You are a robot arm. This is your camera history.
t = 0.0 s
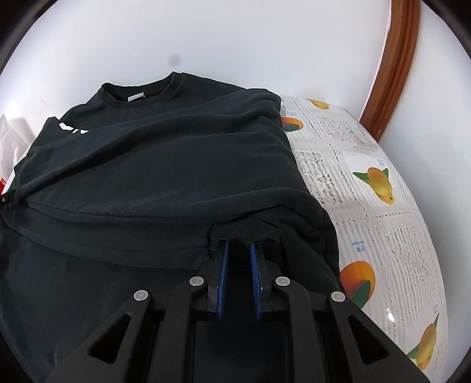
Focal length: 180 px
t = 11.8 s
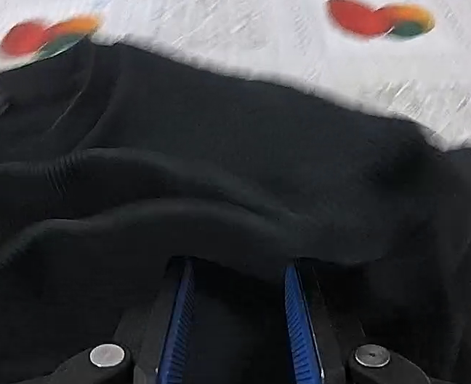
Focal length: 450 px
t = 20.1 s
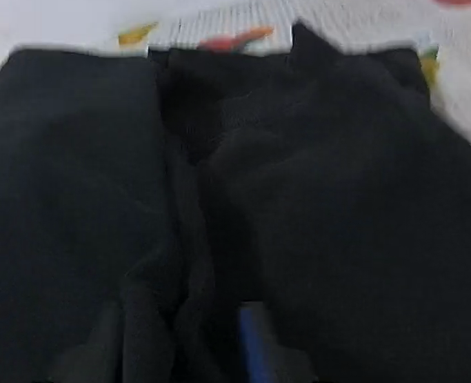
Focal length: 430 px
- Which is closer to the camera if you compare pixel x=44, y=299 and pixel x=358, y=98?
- Pixel x=44, y=299.
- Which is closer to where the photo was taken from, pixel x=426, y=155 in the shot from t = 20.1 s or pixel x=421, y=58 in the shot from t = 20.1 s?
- Pixel x=426, y=155 in the shot from t = 20.1 s.
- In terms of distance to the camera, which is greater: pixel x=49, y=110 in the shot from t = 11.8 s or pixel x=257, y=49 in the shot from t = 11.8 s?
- Pixel x=257, y=49 in the shot from t = 11.8 s.
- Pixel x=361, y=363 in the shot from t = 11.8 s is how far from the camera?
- 0.076 meters.
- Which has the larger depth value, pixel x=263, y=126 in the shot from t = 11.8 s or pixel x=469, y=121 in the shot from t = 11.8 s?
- Pixel x=469, y=121 in the shot from t = 11.8 s.
